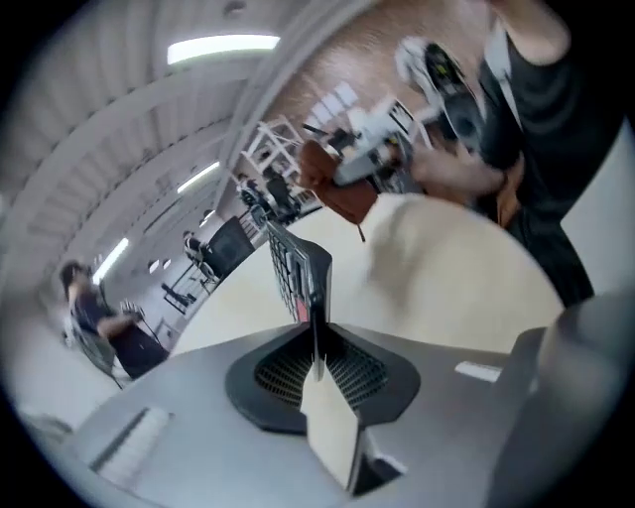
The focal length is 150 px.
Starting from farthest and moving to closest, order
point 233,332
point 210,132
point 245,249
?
point 210,132 → point 245,249 → point 233,332

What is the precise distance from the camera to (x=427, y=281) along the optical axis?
171mm

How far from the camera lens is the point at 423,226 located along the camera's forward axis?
0.233m

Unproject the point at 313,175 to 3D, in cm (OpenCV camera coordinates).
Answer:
(-0.4, -10.4, 19.3)

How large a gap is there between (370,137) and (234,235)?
3.969 feet

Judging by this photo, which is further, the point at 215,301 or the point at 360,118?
the point at 360,118

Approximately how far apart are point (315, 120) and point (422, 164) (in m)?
2.753

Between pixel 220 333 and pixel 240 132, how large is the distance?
413.6 centimetres

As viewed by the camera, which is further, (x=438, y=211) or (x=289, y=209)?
(x=289, y=209)

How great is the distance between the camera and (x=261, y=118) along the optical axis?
93.85 inches

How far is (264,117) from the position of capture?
2.353 m

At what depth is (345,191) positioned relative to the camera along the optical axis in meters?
0.222

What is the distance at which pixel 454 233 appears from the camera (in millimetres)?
181

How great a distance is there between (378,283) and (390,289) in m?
0.023

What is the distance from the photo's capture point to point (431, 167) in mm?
219

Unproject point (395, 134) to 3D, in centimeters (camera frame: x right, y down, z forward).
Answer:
(12.6, -18.4, 18.5)

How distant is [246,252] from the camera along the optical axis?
3.824ft
